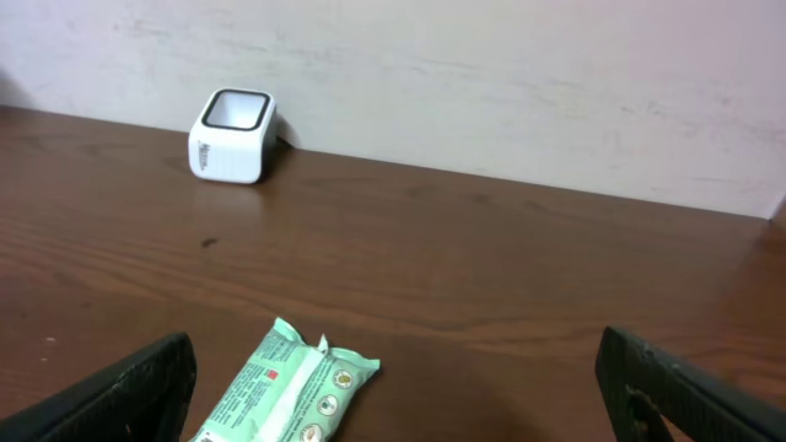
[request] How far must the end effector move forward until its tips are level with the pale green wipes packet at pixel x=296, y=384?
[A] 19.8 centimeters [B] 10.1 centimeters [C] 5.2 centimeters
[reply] B
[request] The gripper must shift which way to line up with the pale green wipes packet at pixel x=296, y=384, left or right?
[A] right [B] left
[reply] B
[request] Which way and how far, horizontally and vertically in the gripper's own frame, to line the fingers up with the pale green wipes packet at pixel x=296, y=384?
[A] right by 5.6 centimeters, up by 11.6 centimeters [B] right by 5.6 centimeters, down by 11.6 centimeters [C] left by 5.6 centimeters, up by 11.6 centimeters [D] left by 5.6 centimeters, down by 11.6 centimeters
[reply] D
